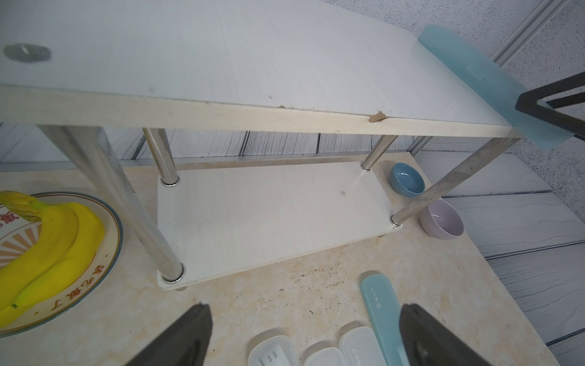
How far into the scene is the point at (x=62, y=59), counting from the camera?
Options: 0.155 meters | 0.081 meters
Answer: 0.081 meters
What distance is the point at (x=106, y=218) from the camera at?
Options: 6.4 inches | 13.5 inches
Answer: 13.5 inches
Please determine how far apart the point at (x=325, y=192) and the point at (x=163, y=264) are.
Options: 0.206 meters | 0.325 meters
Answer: 0.325 meters
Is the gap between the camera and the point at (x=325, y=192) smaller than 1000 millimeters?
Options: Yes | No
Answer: Yes
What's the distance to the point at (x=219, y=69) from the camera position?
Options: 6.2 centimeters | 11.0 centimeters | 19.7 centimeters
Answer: 11.0 centimeters
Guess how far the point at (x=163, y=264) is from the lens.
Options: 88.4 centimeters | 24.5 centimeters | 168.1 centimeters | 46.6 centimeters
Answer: 24.5 centimeters
